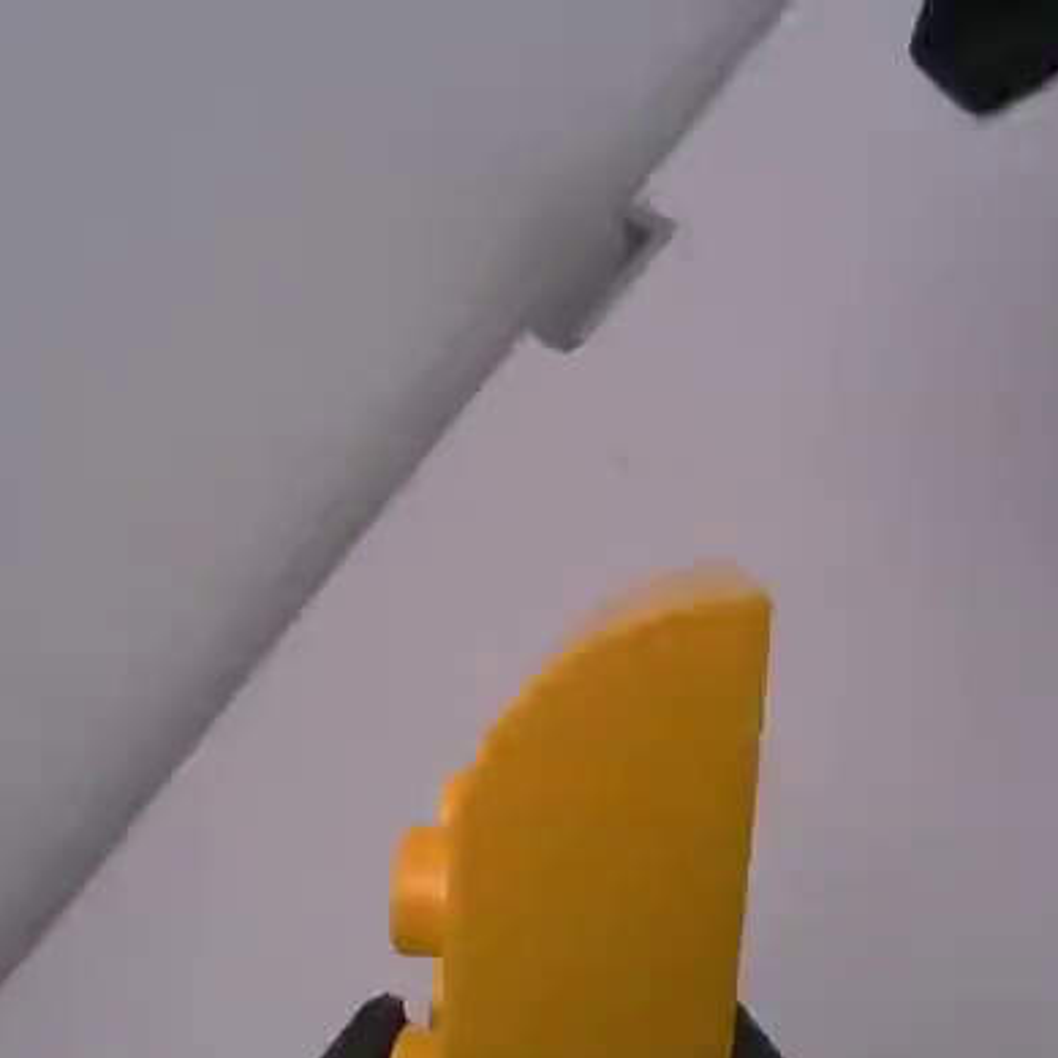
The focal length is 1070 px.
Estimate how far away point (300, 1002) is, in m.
0.375
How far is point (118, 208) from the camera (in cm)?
34.9
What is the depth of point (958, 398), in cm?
31.8
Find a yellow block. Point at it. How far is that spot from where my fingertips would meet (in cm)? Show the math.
Where the fingertips would meet: pixel (548, 1048), depth ~ 9.5 cm
Yellow block: pixel (569, 890), depth ~ 7.0 cm
Ahead = object depth - fingertip depth = 7.0 - 9.5 = -2.5 cm
Right of the fingertips ~ 0.1 cm
Down from the fingertips ~ -1.9 cm
Total distance = sqrt(ahead**2 + right**2 + down**2) = sqrt((-2.5)**2 + 0.1**2 + (-1.9)**2) = 3.1 cm
